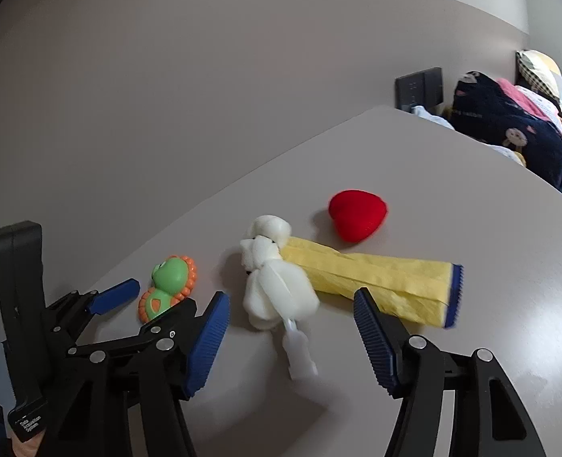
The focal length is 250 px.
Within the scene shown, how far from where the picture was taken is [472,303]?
0.415 ft

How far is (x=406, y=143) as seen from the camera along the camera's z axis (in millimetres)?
262

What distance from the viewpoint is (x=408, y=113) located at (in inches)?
12.23

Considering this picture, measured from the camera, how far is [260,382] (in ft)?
0.451

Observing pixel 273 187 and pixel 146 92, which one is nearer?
pixel 146 92

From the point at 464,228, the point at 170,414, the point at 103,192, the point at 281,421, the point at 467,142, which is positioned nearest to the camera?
the point at 170,414

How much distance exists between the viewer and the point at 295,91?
26.6 centimetres

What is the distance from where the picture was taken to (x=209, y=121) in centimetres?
23.7

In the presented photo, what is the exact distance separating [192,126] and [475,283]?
0.954 feet

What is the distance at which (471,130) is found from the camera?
0.347m

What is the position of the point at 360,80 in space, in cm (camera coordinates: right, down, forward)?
(11.4, -21.8, 30.0)

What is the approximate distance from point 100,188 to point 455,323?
332mm

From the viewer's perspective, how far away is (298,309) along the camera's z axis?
5.55 inches

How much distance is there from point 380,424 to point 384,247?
12.9 centimetres

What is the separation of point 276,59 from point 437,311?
28.2cm

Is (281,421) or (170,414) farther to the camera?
(281,421)

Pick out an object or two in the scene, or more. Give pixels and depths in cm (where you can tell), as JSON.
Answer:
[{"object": "dark blanket", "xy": [506, 131]}, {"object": "yellow wrapper", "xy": [382, 279], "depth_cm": 13.4}, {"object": "red heart", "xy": [356, 213], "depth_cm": 18.1}, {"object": "white bath puff", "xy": [278, 283], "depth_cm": 14.1}]

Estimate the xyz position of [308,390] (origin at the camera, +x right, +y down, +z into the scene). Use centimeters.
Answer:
(1.6, 9.9, 12.7)
